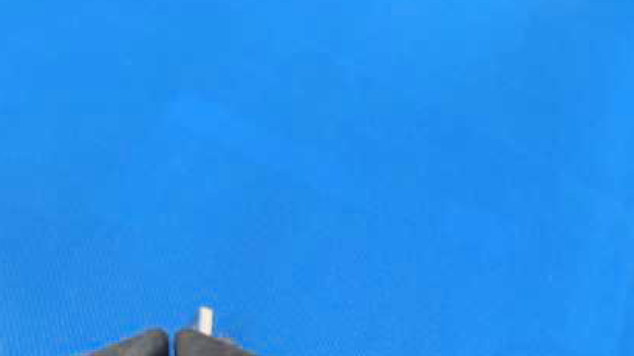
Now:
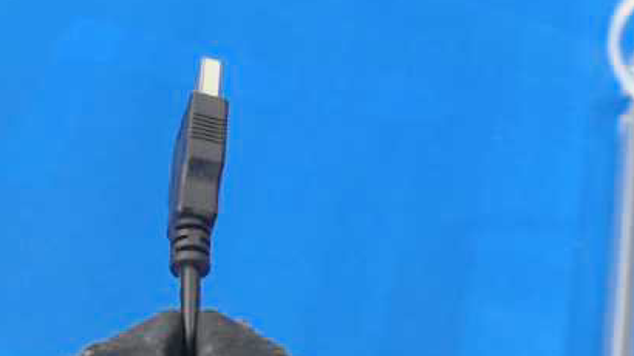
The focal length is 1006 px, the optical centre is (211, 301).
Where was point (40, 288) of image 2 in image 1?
[125, 314]
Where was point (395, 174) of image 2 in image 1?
[458, 289]
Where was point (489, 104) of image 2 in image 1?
[548, 250]
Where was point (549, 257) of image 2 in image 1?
out of view
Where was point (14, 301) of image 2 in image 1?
[100, 320]
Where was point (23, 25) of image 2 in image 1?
[145, 93]
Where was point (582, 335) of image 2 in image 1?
out of view
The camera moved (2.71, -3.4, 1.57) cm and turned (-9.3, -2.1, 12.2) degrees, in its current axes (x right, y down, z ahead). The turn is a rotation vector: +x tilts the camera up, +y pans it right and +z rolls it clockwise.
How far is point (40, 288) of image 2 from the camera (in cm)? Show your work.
Match in image 1: (125, 314)
Lens distortion: small
Corrected for the turn = (125, 314) rotated by (9.3, 2.1, -12.2) degrees = (148, 165)
Parallax in y = 165 - 288 = -123 px
Pixels from centre = 165 - 301 = -136 px
Depth = (focal length * move down - pixels from centre * move ahead) / parallax = (1006 * (-3.4) - (-136) * 1.57) / (-123) = (-3420.4 - (-213.52)) / (-123) = -3206.88 / (-123) = 26.1 cm
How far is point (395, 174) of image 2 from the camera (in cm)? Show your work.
Match in image 1: (458, 289)
Lens distortion: small
Corrected for the turn = (458, 289) rotated by (9.3, 2.1, -12.2) degrees = (476, 66)
Parallax in y = 66 - 174 = -108 px
Pixels from centre = 66 - 301 = -235 px
Depth = (focal length * move down - pixels from centre * move ahead) / parallax = (1006 * (-3.4) - (-235) * 1.57) / (-108) = (-3420.4 - (-368.95)) / (-108) = -3051.45 / (-108) = 28.3 cm
